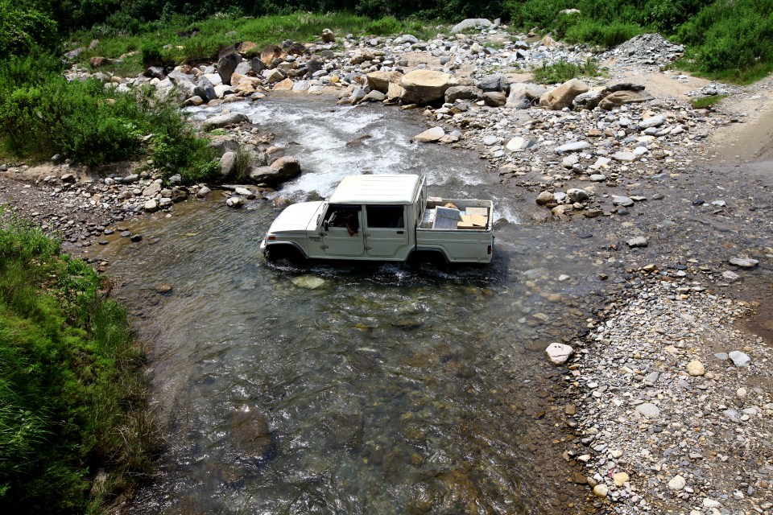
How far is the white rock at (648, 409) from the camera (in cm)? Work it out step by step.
Opposite edges: (637, 405), (659, 415)
True size ≈ 32.5 cm
Apparent size = √((659 − 637)² + (415 − 405)²) = 24 px
Focal length ≈ 500 px
Depth = focal length × true size / apparent size = 500 × 32.5 / 24 = 677.1 cm
